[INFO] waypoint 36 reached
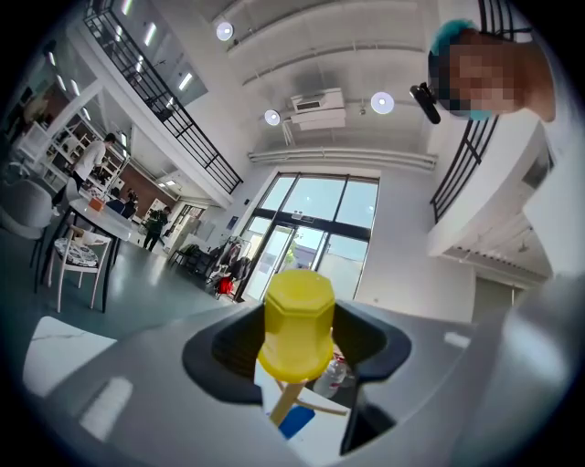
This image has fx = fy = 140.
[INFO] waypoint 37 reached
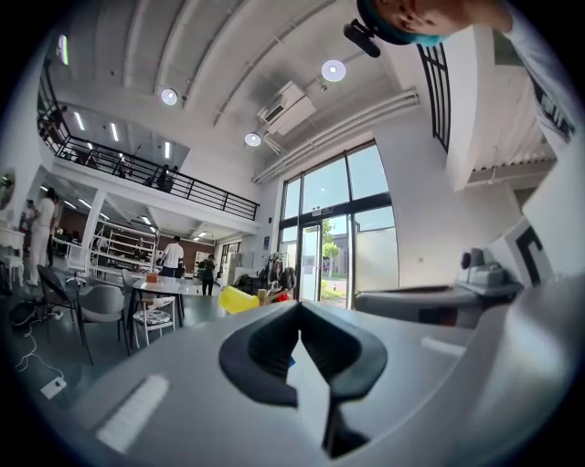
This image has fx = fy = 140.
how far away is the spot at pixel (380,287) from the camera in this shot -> 7.9 ft.
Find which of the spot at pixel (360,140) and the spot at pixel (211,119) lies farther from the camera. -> The spot at pixel (211,119).
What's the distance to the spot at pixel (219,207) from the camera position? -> 15.1 ft.
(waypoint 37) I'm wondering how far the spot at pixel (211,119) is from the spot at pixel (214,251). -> 20.7 ft.
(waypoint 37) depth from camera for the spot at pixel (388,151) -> 8.3 ft.
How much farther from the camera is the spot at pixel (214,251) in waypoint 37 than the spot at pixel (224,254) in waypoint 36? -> 12.0 ft.
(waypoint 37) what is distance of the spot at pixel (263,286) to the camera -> 13.6 ft.
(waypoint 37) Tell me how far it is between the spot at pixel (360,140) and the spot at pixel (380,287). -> 12.5 ft.
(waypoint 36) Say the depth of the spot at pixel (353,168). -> 12.0 ft.
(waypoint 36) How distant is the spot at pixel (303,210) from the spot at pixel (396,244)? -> 8.2 ft.
